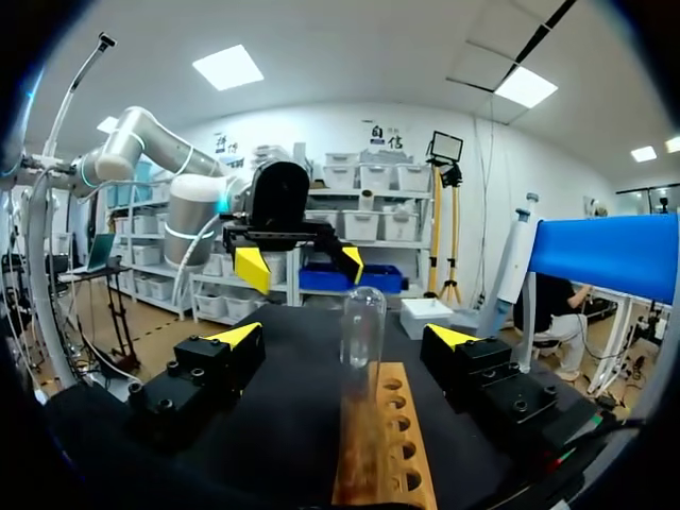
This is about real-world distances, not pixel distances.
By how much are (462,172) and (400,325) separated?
231.2 cm

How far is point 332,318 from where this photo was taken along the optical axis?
0.62 m

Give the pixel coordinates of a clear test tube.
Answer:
(361, 329)

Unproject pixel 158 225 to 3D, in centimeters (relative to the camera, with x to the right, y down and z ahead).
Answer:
(-217.9, -26.1, 195.4)

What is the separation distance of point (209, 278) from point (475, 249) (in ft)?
9.38

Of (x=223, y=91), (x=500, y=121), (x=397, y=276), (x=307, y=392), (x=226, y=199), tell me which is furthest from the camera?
(x=500, y=121)

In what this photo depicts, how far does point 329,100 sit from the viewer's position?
2.30m

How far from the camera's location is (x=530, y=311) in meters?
0.26

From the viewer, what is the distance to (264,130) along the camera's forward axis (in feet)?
7.78

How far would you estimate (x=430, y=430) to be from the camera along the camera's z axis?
7.63 inches

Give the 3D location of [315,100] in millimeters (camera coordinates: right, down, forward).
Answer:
(-362, -1809, 2307)

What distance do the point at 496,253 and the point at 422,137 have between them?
1609 millimetres

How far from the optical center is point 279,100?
227.0 centimetres

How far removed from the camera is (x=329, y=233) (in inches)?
10.78

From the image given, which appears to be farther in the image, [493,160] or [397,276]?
[493,160]

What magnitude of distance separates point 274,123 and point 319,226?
2.69 meters

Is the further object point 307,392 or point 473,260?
point 473,260

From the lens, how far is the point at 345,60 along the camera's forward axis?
1568mm
